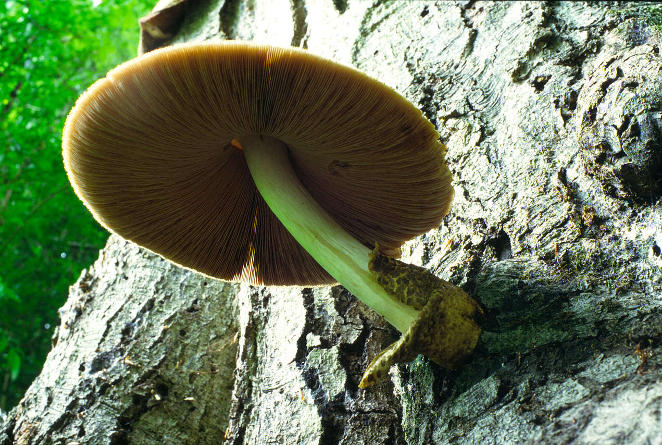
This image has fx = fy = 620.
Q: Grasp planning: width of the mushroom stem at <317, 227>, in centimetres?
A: About 1.4 centimetres.
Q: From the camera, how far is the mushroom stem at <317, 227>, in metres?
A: 0.220 metres from the camera.
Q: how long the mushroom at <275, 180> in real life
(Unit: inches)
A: It comes to about 6.1 inches.
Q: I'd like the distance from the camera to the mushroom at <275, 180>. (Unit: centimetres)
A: It's about 23.1 centimetres away.
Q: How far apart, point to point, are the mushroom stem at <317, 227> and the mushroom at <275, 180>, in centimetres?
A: Roughly 2.6 centimetres.
